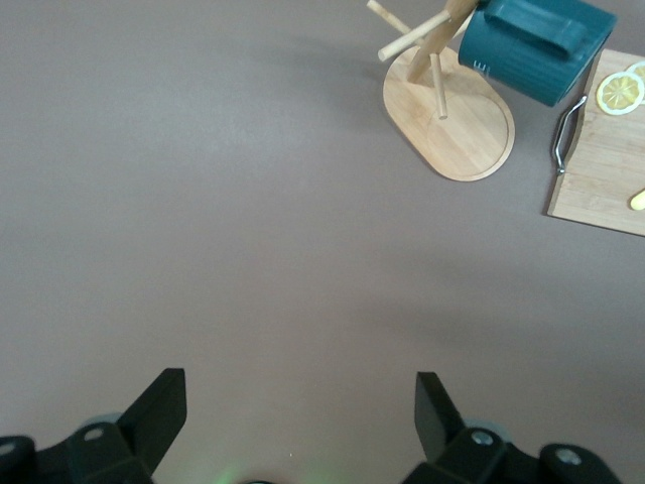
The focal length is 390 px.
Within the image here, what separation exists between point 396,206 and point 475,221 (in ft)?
0.406

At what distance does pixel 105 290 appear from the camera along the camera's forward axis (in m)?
0.643

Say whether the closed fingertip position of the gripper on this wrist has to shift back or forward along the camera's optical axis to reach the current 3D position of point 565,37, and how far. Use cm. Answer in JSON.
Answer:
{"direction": "forward", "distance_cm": 12.2}

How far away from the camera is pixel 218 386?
662 millimetres

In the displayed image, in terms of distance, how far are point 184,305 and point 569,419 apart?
2.191 ft

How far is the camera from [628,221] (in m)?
0.577

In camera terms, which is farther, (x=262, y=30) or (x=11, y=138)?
(x=11, y=138)

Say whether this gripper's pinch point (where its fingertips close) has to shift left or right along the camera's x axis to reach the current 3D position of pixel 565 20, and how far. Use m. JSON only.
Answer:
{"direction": "right", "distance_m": 0.187}

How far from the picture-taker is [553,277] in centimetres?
61.0

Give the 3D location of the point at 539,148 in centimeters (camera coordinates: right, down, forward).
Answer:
(32.1, -14.6, 58.1)

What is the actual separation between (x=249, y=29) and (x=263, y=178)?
21.8 centimetres

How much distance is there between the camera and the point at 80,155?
2.001 feet

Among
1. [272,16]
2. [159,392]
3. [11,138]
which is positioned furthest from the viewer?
[11,138]

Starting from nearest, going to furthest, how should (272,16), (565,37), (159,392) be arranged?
(159,392) < (565,37) < (272,16)

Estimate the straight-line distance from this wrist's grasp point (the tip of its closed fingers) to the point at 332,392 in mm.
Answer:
525

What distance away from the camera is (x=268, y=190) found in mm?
607

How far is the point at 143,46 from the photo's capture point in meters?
0.581

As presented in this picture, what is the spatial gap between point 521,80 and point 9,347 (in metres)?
0.847

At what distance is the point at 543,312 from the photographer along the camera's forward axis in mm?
619

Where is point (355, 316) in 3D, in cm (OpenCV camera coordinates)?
(4.8, 11.3, 63.3)

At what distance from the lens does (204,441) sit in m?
0.680

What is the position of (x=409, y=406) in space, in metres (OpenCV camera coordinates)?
(0.141, 0.270, 0.653)

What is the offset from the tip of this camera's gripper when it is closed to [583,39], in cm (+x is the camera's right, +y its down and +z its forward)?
(20.2, -21.6, 12.4)

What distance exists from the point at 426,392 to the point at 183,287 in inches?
22.43

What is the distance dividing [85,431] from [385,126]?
554 millimetres

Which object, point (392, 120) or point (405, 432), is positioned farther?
point (405, 432)

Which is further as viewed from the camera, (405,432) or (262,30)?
(405,432)
